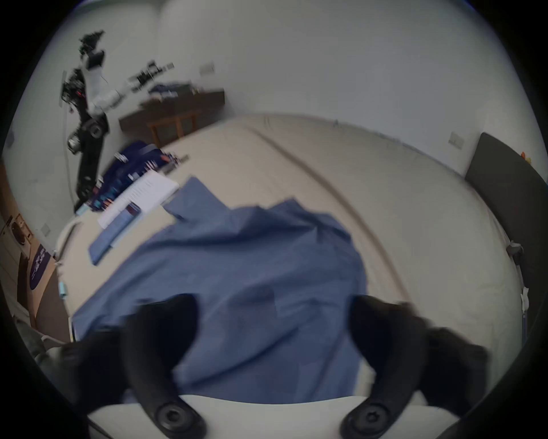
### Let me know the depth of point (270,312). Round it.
About 15 centimeters

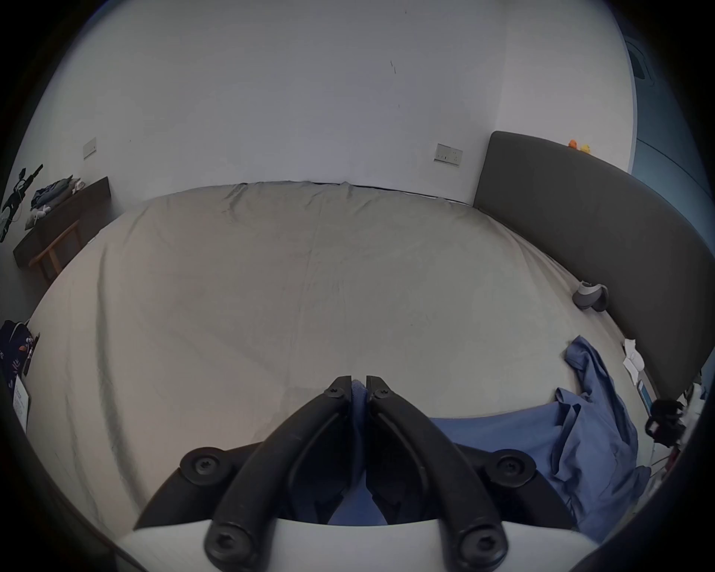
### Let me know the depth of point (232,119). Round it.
About 64 centimeters

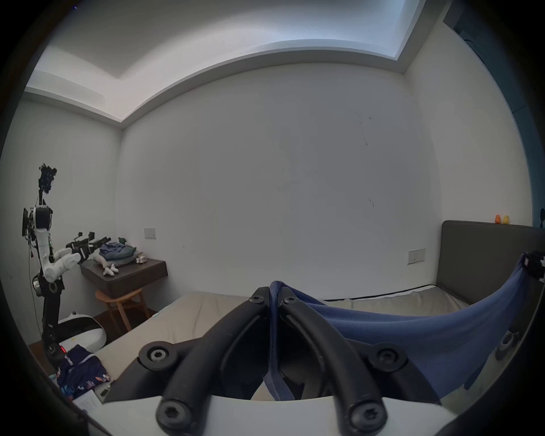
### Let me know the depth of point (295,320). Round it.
About 7 centimeters

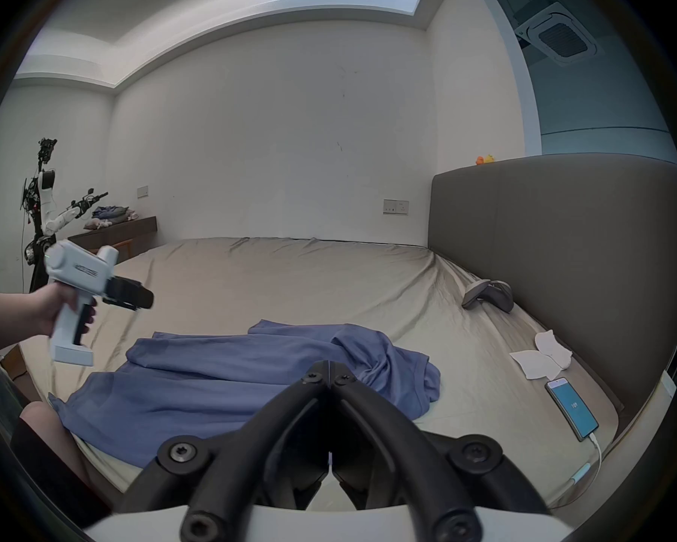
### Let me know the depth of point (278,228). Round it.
About 144 centimeters

